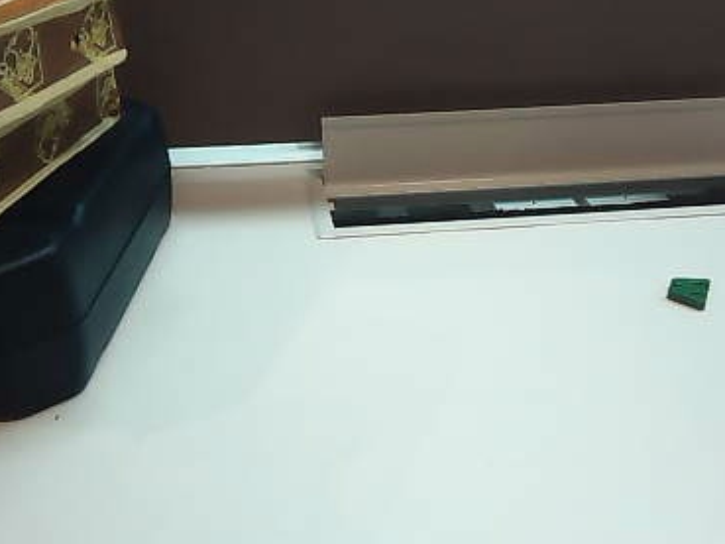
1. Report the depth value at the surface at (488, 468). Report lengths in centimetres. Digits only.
42.7
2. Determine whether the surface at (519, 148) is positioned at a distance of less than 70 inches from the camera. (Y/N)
Y.
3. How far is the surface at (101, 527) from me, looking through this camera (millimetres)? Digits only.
392
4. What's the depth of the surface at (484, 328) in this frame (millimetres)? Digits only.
540
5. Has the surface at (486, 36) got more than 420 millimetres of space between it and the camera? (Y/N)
Y.
